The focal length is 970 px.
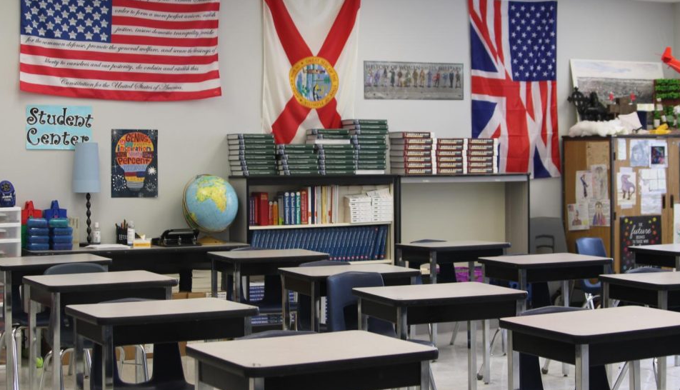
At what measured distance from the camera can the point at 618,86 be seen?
9.56 metres

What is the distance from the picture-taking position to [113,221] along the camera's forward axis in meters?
7.45

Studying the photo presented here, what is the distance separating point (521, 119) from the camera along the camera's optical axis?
9113 millimetres

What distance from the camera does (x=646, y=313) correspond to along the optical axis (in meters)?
4.22

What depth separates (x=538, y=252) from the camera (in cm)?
890

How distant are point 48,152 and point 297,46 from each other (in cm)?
221

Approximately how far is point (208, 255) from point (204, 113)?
1.52m

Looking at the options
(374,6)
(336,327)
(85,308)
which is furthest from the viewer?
(374,6)

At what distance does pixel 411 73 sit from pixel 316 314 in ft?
12.5

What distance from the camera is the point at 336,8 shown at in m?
8.21

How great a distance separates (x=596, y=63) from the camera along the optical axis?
9491 millimetres

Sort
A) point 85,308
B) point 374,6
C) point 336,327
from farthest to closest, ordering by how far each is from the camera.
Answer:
point 374,6 > point 336,327 > point 85,308

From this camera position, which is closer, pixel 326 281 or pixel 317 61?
pixel 326 281

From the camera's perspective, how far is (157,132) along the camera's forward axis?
299 inches

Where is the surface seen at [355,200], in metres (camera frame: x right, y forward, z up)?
(0.13, 7.94, -0.04)

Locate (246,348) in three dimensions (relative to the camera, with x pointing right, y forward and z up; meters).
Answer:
(-0.32, 3.31, -0.53)

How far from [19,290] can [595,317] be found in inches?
153

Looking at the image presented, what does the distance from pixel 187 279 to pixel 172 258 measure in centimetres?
20

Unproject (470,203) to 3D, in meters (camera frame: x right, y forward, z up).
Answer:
(1.21, 8.97, -0.08)

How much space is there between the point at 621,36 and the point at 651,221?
77.7 inches

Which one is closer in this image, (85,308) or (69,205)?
(85,308)

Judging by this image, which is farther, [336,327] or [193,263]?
[193,263]

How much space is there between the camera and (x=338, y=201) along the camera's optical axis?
8.01 meters
